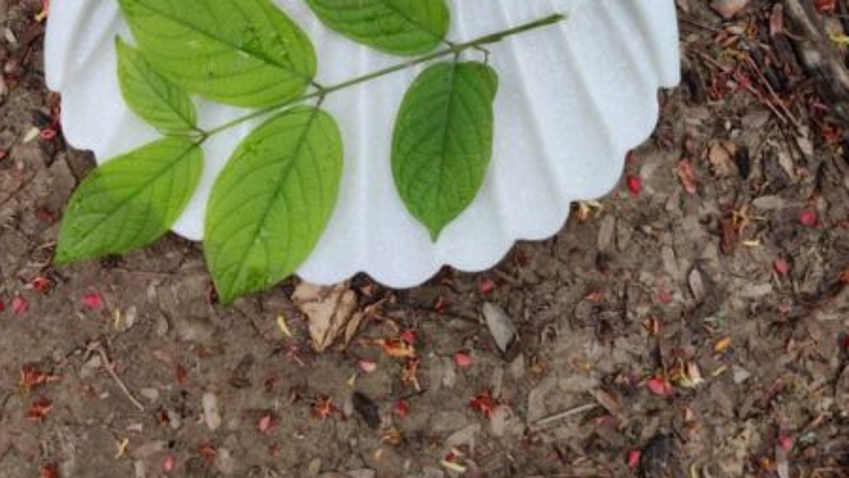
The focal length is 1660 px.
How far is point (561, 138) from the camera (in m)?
0.805
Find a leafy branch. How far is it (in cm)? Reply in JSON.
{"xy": [285, 108], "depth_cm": 75.7}
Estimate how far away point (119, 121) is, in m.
0.797
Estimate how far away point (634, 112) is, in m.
0.794
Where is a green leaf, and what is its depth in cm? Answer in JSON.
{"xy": [219, 38], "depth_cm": 73.9}
